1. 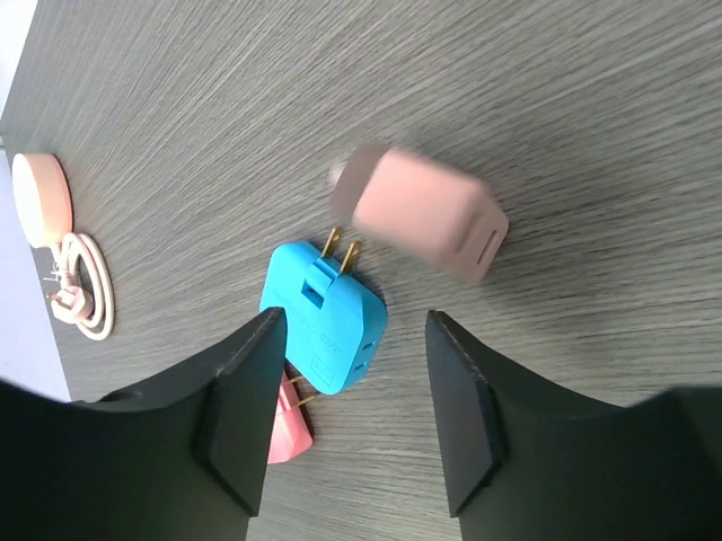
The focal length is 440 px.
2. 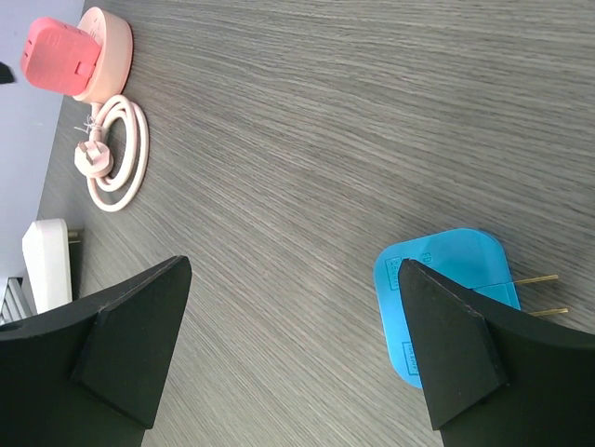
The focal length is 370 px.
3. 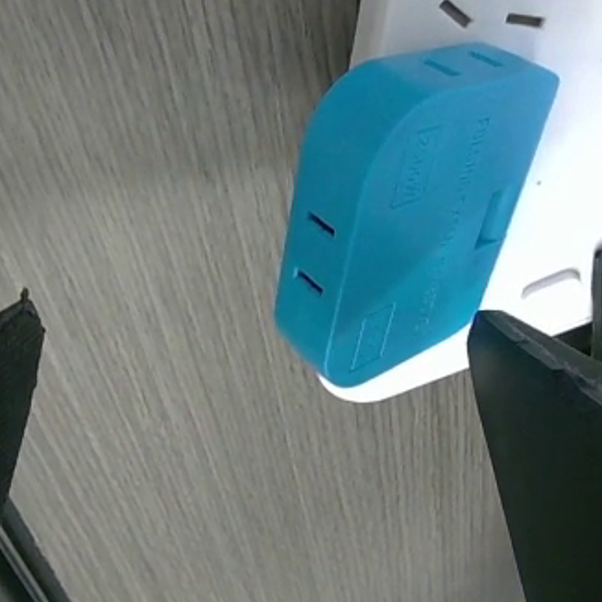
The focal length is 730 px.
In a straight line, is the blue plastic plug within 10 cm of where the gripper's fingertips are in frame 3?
Yes
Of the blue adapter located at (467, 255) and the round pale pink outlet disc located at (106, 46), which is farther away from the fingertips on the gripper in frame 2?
round pale pink outlet disc
